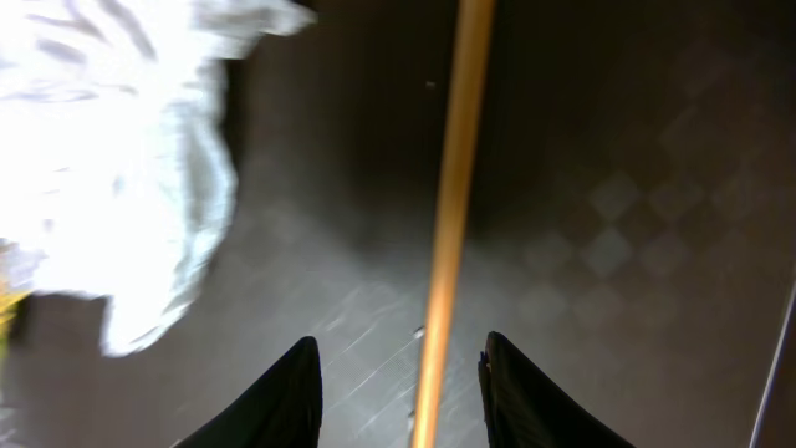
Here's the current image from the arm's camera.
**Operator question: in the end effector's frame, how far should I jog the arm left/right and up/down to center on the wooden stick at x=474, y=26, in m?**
0.022 metres to the right; 0.074 metres up

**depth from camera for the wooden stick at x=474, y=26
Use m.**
0.110 metres

